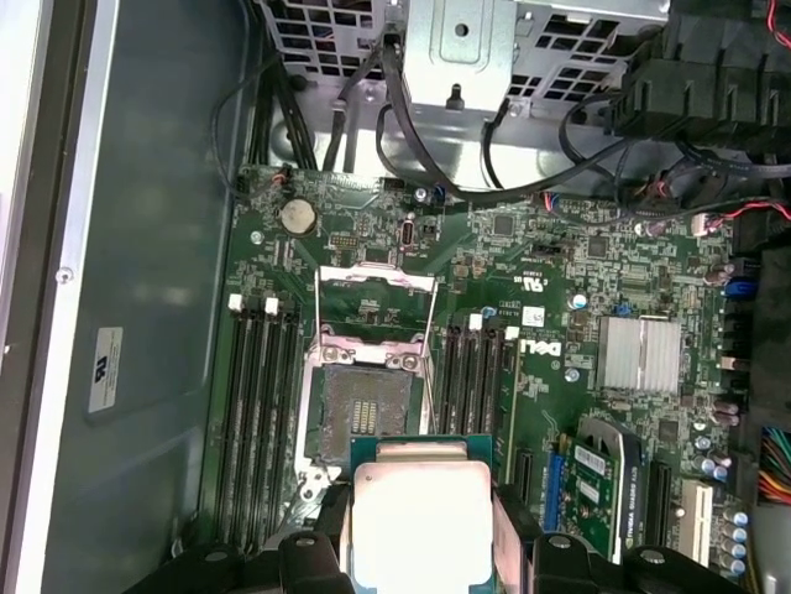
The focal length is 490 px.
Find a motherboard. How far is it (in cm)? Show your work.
Location: (391, 308)
Edges: (217, 355), (718, 400)
Size in pixels = √((718 − 217)² + (400 − 355)²) = 503 px
Physical size ≈ 30.1 cm
Depth = focal length × physical size / size in pixels = 490 × 30.1 / 503 = 29.3 cm
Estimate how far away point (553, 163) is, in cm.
31.2
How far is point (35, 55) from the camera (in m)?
0.140
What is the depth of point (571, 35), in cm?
24.0
